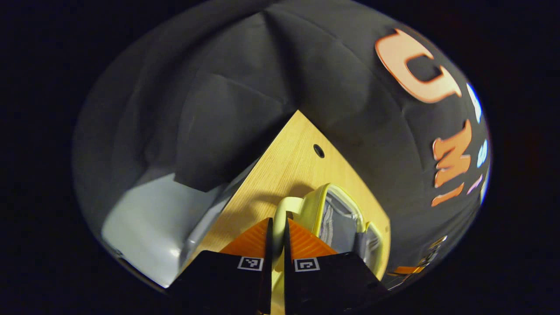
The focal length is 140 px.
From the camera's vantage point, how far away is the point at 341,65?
0.330 meters

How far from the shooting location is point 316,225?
0.163 metres

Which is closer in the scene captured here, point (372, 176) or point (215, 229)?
point (215, 229)

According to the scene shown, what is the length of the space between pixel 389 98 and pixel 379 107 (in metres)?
0.059

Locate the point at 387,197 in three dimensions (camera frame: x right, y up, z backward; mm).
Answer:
(594, -232, -577)

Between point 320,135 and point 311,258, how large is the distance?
22.02 inches

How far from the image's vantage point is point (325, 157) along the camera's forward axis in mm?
495

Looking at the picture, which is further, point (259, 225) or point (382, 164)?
point (382, 164)

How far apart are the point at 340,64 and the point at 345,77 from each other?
0.059 meters

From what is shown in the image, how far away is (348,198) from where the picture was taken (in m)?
0.281

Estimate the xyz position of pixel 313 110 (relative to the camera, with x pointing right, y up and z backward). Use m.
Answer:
(0.135, 0.225, -0.521)

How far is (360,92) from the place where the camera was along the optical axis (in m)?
0.370

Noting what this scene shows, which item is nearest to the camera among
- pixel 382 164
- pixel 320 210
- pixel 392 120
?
pixel 320 210

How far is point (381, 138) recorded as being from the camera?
46.6 centimetres

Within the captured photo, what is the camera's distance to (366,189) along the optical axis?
0.652 m

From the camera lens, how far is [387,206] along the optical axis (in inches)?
23.63

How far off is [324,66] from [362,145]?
0.403m
